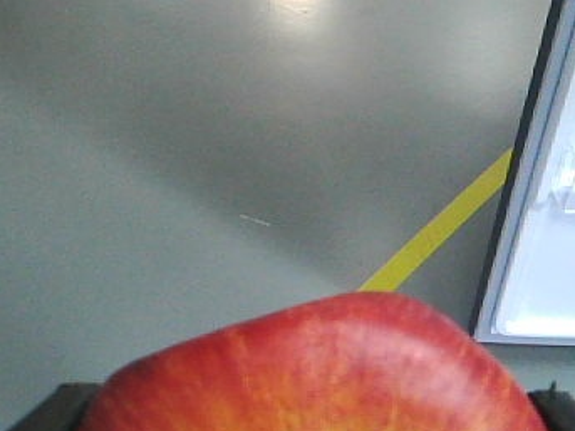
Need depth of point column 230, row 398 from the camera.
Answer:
The camera is 0.095 meters from point column 230, row 398.
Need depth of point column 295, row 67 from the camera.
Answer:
The camera is 2.175 meters from point column 295, row 67.
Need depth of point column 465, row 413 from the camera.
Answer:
The camera is 0.096 meters from point column 465, row 413.
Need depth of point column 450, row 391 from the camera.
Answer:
The camera is 0.097 meters from point column 450, row 391.
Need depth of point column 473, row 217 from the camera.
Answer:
The camera is 1.723 meters from point column 473, row 217.
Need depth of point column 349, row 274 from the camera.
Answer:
The camera is 1.593 meters from point column 349, row 274.
